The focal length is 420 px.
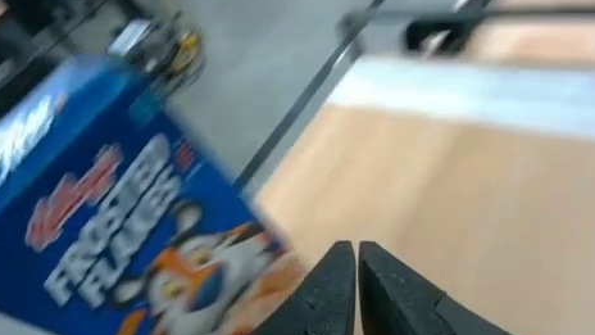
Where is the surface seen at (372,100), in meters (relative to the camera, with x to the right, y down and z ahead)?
(0.046, -0.041, 0.256)

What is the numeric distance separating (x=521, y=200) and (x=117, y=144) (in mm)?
159

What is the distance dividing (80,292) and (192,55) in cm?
279.7

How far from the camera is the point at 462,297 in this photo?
0.523 ft

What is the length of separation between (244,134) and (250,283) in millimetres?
1839

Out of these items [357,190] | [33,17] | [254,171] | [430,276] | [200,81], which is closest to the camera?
[430,276]

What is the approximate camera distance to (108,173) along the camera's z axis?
121 millimetres

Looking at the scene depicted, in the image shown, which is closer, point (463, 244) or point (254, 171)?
point (463, 244)

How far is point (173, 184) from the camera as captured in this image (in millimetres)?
138

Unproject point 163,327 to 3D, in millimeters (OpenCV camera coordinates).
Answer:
(-48, 57, 147)

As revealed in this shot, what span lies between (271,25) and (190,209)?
102.51 inches

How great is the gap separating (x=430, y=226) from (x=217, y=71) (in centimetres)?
245.0

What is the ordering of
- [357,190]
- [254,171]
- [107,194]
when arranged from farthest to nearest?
[254,171], [357,190], [107,194]

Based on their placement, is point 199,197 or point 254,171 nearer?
point 199,197

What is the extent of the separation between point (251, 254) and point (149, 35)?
10.445 feet

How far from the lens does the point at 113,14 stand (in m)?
3.594

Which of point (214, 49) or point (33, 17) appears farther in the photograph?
point (33, 17)

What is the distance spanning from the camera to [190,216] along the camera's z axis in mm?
145

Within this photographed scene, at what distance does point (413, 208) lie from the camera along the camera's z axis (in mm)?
195

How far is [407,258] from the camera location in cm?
18.0

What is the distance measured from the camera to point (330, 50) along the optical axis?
6.989 ft

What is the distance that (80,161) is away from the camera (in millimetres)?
115

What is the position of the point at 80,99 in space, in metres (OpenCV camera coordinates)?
(-0.060, -0.019, 0.119)
